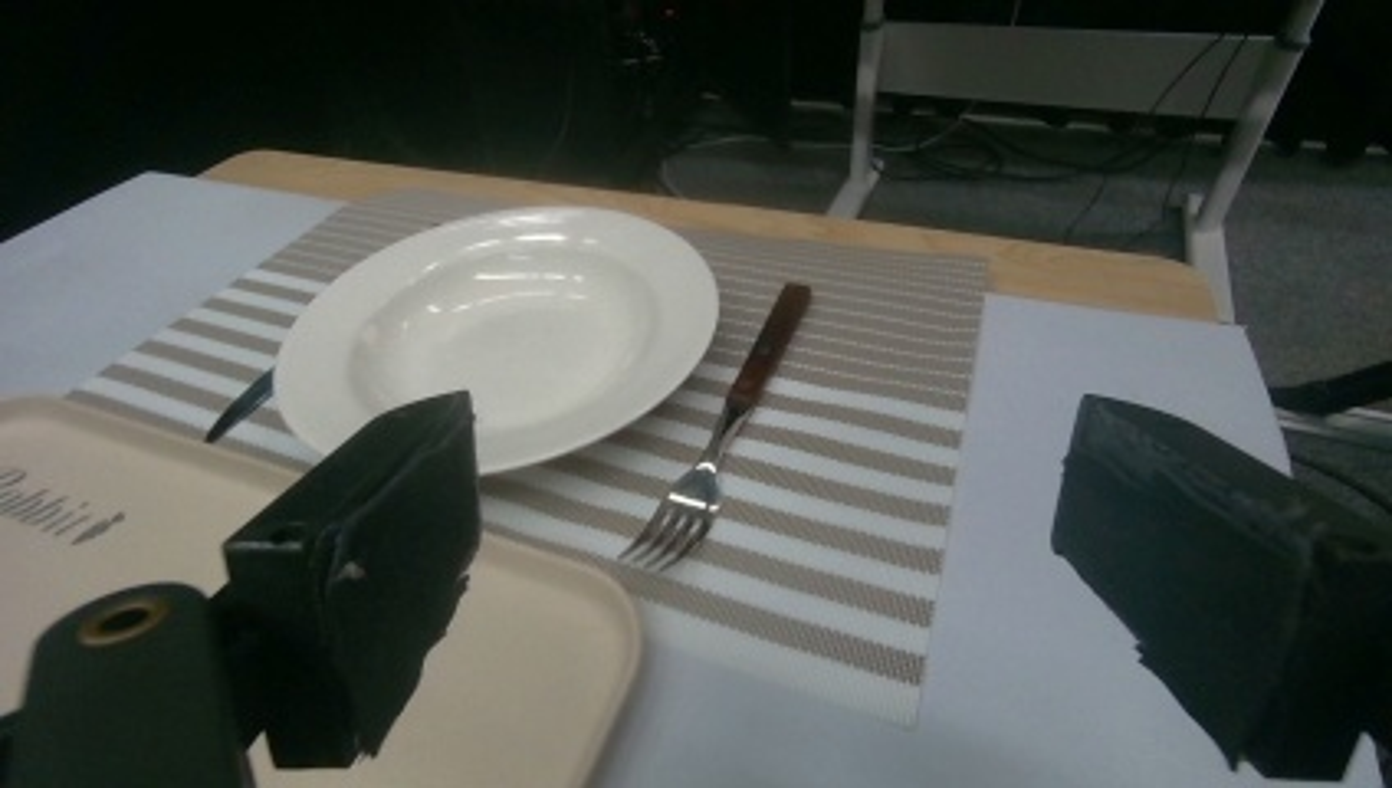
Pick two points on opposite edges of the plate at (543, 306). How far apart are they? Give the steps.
Actual size: about 20.6 cm
Edge pixels: (281, 400), (715, 282)
Size in pixels = sqrt((715 - 281)^2 + (400 - 282)^2) = 450 px
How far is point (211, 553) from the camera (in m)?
0.292
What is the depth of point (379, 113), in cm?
132.9
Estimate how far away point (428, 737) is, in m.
0.232
